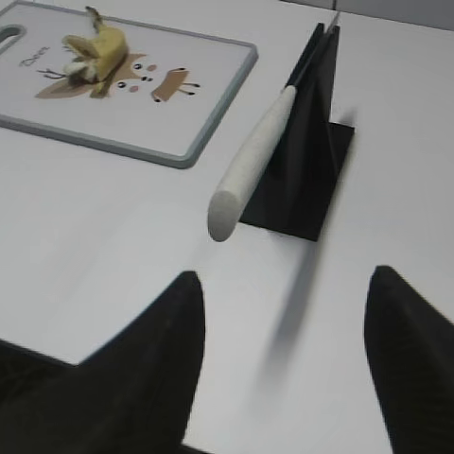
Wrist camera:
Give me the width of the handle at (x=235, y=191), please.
Approx. 0.019 m.
